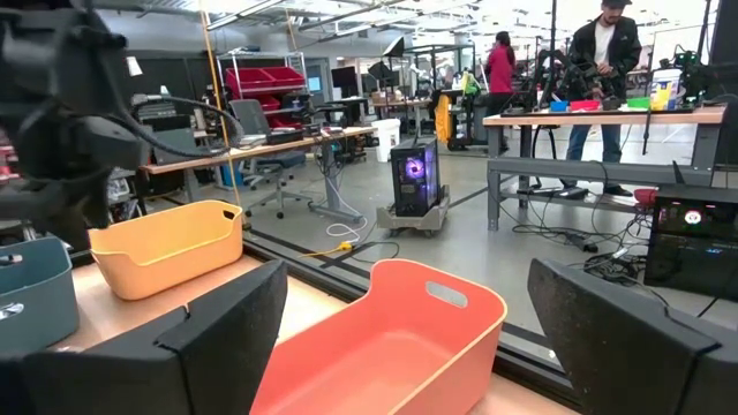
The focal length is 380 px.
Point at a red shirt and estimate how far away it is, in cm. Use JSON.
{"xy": [501, 68], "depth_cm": 388.3}
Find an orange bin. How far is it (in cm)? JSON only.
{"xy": [396, 357], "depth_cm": 34.9}
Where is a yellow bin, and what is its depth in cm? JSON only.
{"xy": [173, 257], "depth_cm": 51.6}
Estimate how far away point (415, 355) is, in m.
0.350
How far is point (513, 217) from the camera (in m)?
2.733
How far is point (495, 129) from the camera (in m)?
2.408
